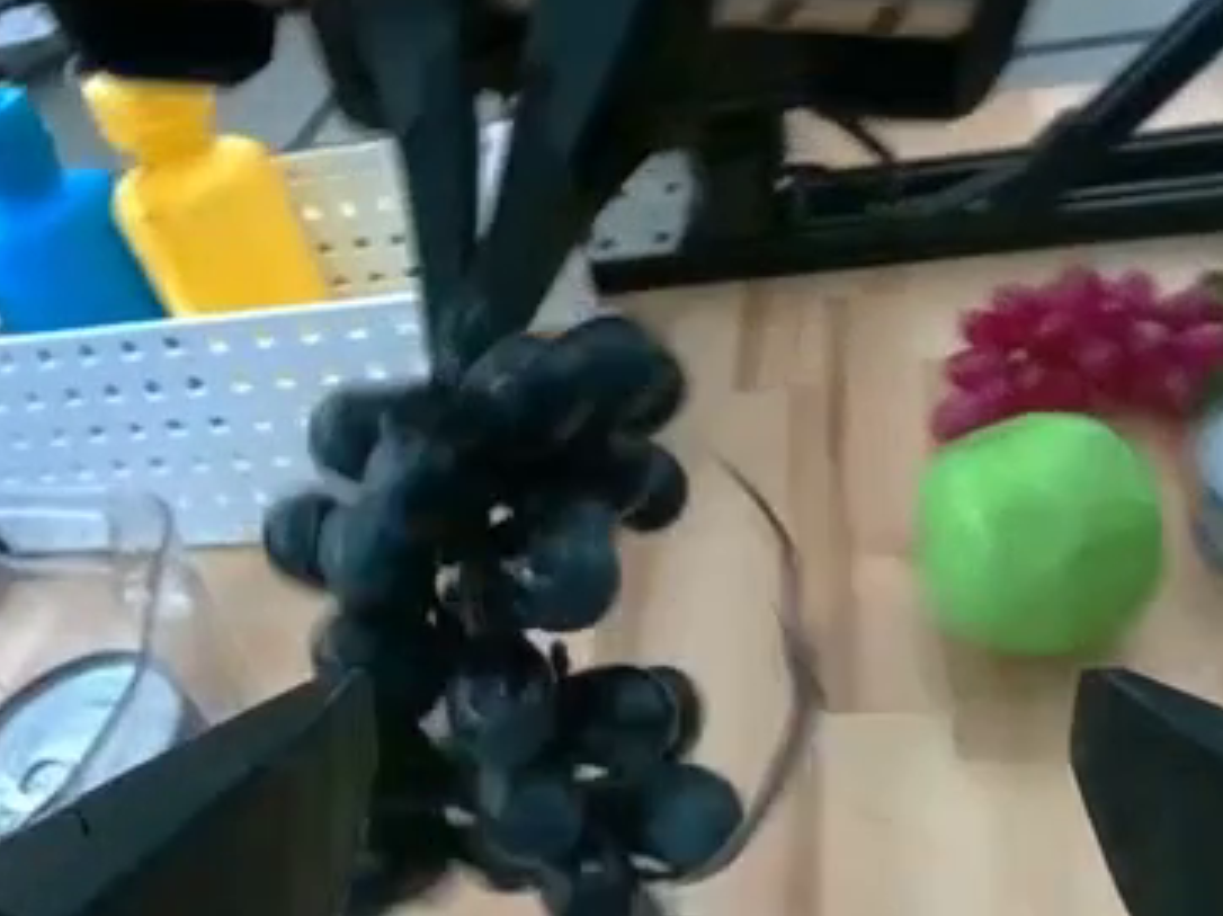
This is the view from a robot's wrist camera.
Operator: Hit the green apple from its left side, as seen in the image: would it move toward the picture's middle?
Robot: No.
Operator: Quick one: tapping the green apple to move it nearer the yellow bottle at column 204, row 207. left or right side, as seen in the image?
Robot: Right.
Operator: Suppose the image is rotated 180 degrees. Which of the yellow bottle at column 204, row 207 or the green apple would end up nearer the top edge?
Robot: The green apple.
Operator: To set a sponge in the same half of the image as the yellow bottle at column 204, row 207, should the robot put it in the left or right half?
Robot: Left.
